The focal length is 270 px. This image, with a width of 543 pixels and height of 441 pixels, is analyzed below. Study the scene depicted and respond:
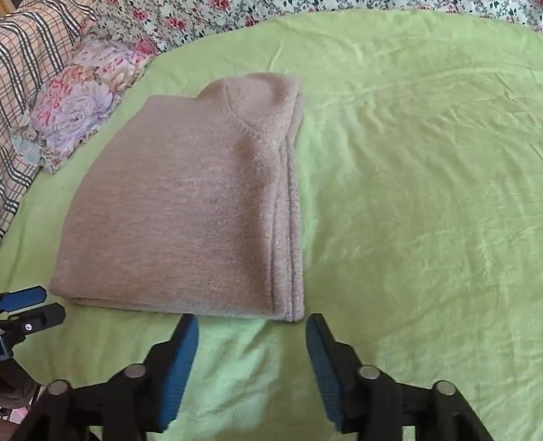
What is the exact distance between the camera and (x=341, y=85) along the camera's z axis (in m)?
0.325

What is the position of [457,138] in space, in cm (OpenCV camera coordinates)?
(16.9, -7.9, 20.1)

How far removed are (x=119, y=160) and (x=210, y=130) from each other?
0.095m

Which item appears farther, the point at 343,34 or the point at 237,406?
the point at 343,34

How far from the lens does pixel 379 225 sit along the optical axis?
0.579 feet

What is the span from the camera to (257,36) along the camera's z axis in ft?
1.510

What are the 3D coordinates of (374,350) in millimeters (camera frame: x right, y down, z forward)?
(55, 66, 125)

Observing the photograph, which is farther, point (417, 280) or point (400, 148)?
point (400, 148)

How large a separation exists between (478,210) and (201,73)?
0.480 metres

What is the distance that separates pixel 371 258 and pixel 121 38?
0.817m

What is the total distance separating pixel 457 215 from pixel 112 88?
0.733m

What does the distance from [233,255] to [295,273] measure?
39 mm

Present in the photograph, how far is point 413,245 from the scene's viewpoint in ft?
0.505

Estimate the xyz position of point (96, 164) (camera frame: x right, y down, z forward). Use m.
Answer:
(-0.178, -0.063, 0.238)

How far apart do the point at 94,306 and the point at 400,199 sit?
265mm

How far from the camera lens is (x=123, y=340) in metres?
0.172

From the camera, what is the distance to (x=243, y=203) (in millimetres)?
178

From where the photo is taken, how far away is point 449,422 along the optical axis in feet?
0.155

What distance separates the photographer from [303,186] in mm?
231

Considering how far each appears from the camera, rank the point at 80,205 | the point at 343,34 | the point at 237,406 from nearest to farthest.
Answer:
1. the point at 237,406
2. the point at 80,205
3. the point at 343,34

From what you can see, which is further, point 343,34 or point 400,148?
point 343,34

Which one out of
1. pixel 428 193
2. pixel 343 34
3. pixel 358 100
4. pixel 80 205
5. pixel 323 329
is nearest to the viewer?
pixel 323 329

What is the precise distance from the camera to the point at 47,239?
0.999ft
